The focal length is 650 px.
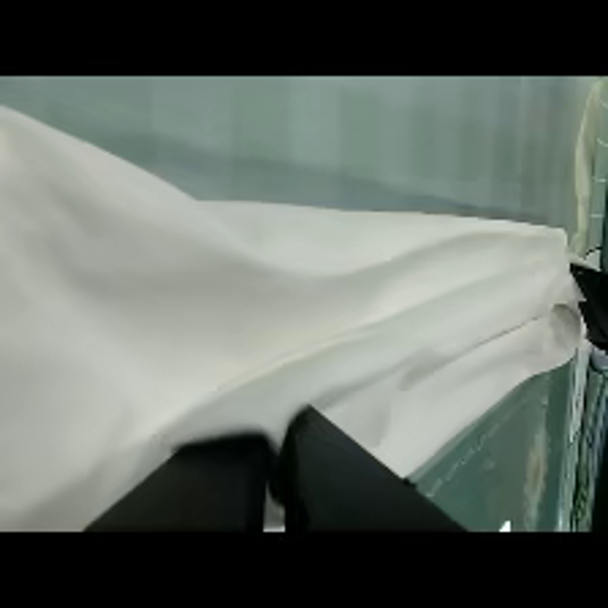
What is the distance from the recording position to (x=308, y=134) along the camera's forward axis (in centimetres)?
26.9

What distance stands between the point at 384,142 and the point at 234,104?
0.12 meters

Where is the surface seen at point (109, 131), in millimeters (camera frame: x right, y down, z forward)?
(-50, -53, 188)

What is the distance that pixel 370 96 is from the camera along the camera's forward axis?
307mm

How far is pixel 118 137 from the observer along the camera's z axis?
19.1 centimetres

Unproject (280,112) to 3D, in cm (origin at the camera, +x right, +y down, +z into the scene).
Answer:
(-0.1, -7.8, 25.2)

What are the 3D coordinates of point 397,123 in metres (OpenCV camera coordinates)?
(0.058, -0.097, 0.332)

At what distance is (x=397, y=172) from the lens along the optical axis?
33.9 cm

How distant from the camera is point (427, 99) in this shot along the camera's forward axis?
0.36 meters

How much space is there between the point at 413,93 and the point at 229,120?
0.500ft

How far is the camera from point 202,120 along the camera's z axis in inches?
8.59

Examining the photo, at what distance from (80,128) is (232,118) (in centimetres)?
6.6

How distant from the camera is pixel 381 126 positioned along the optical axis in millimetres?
319

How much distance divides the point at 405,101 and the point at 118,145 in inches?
7.64

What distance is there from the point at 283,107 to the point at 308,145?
22 mm

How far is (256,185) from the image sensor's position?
0.805ft

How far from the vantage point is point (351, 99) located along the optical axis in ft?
0.96
